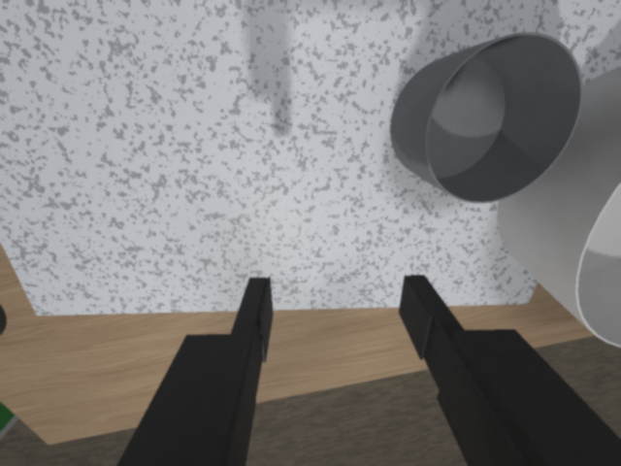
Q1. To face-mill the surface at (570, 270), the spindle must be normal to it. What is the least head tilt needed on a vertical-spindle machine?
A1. 84 degrees

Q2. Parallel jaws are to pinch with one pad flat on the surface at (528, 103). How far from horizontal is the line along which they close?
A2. 2 degrees

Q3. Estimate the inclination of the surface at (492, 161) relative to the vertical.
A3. 2 degrees

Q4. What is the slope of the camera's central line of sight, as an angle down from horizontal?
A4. 64 degrees

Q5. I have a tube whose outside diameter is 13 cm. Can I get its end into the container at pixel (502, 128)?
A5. no

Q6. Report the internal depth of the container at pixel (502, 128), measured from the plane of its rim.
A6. 6 cm

